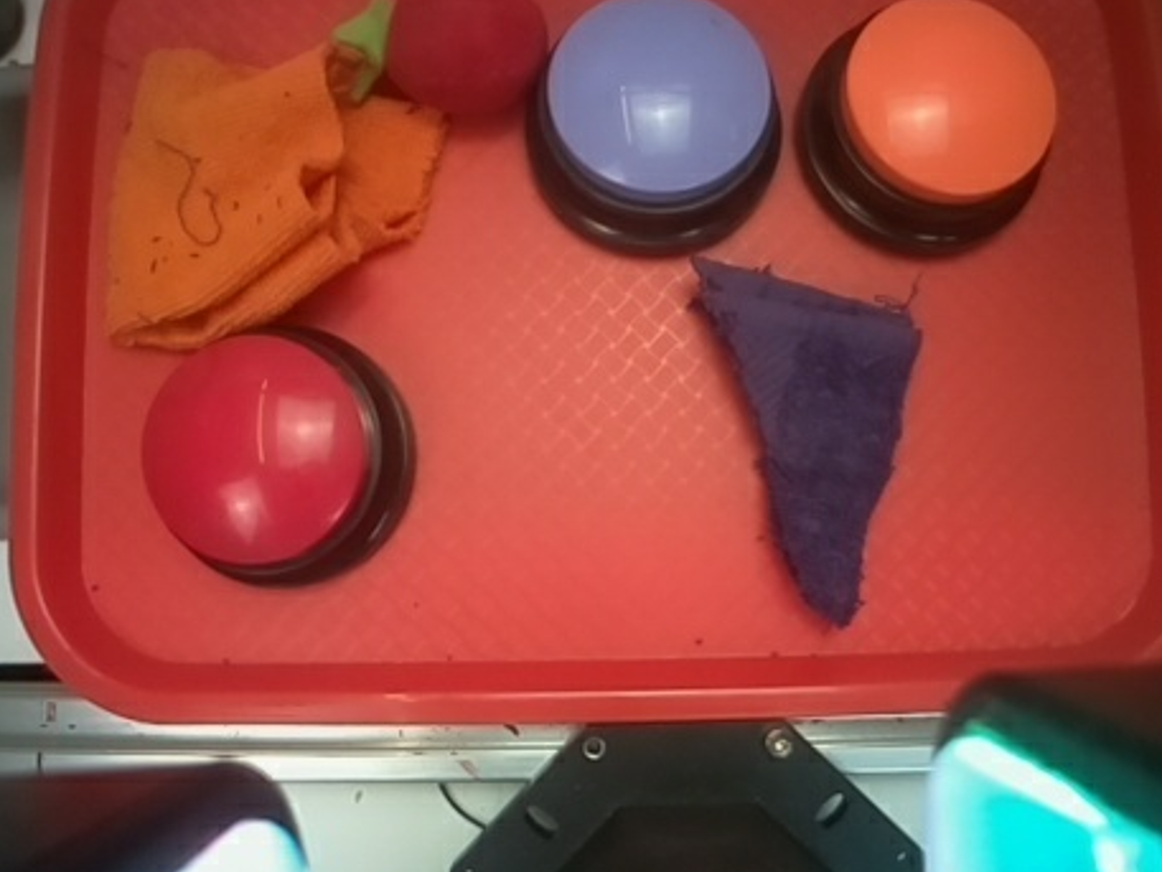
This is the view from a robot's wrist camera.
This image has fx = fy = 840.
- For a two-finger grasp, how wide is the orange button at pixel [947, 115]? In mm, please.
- 76 mm.
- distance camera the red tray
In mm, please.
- 305 mm.
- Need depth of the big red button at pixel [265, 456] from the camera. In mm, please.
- 271 mm.
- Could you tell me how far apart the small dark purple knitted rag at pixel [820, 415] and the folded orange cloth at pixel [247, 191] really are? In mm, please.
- 217 mm.
